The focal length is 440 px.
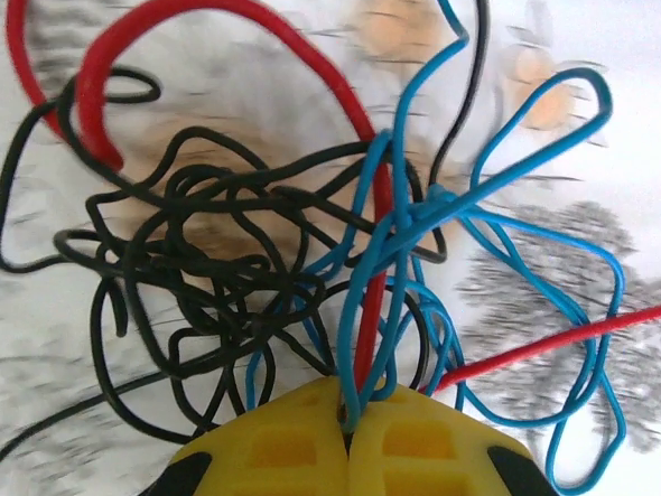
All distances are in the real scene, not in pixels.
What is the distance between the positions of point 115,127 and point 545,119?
9.7 cm

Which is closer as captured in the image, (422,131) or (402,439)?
(402,439)

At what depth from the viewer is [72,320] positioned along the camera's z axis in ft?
0.311

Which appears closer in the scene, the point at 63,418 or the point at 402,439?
the point at 402,439

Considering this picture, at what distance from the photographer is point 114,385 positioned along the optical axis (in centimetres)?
9.7

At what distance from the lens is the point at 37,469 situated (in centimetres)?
9.7

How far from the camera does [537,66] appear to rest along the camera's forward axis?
3.93 inches

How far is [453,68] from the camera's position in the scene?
0.321ft

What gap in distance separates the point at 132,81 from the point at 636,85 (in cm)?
11.7

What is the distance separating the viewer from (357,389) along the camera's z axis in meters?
0.070

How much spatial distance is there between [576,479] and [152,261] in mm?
117

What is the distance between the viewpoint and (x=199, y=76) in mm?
92

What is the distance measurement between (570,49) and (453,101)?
0.032 metres

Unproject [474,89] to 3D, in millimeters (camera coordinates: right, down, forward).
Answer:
(33, -36, 98)

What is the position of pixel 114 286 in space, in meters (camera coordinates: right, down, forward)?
(-0.046, 0.008, 0.093)

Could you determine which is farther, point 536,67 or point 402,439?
point 536,67

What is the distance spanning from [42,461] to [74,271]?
43 mm

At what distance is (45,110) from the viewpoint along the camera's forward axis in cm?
8.7

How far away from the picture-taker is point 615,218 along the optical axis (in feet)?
0.347

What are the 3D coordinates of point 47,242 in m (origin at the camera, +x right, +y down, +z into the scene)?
(-0.060, -0.001, 0.092)

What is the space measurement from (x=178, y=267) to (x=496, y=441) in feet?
0.200
